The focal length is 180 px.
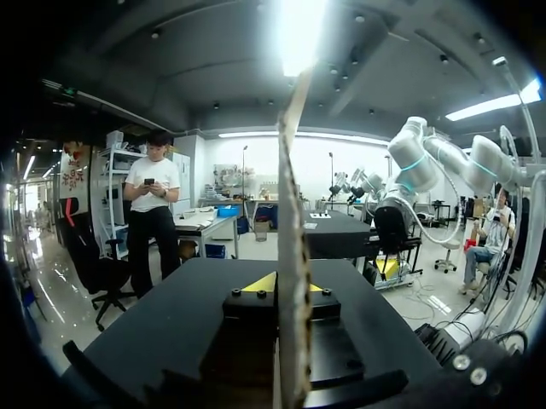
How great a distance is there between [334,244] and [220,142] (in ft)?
15.260

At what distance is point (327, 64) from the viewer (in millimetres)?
2313

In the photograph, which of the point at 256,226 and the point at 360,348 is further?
the point at 256,226

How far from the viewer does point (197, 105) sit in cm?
378.1

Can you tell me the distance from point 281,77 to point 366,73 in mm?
1723

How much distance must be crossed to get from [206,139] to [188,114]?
973 mm

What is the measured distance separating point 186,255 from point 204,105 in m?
4.003

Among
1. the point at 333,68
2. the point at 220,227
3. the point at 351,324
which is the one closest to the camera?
the point at 351,324

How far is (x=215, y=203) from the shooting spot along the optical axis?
439.9 centimetres

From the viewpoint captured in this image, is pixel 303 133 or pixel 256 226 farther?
pixel 303 133

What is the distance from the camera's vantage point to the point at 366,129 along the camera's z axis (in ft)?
13.875

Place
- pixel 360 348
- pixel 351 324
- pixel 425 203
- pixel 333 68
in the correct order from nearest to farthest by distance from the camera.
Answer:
pixel 360 348 < pixel 351 324 < pixel 333 68 < pixel 425 203

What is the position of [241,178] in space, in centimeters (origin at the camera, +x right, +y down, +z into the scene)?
(-109.4, -87.8, 474.4)

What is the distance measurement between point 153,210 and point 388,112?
216.33 inches

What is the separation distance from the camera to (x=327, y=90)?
10.794 feet

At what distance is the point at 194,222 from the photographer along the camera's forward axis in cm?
133.6

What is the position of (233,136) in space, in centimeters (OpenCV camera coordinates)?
(-136.5, -211.1, 467.8)

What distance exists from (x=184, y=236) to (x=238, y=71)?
3169mm

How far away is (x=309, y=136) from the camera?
15.295ft

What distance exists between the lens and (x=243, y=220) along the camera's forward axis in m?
4.091

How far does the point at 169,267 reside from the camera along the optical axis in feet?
3.454

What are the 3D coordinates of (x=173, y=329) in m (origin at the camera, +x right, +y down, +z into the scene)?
(-0.243, 0.268, 0.284)

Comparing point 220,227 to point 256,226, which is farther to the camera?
point 256,226
